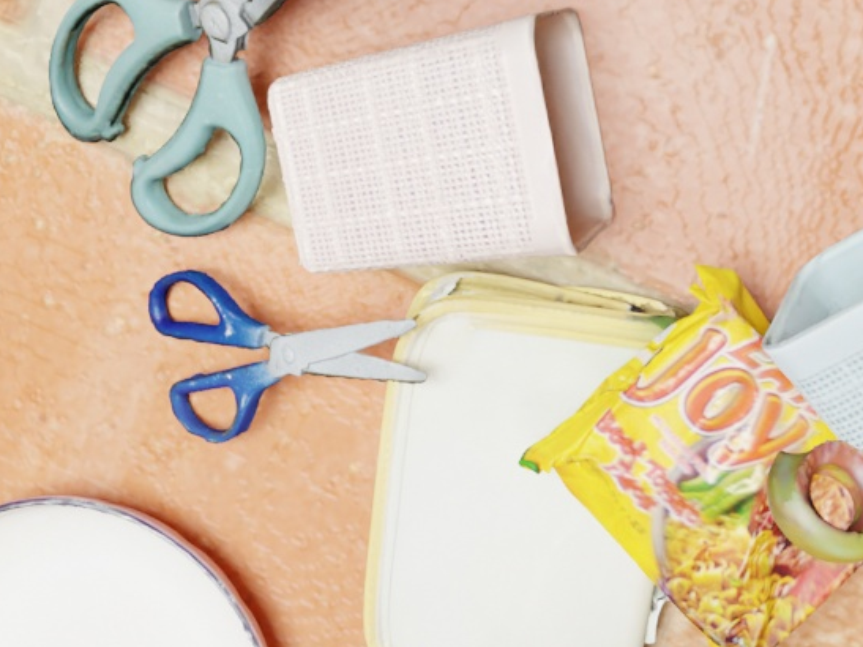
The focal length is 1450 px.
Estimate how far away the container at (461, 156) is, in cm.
57.1
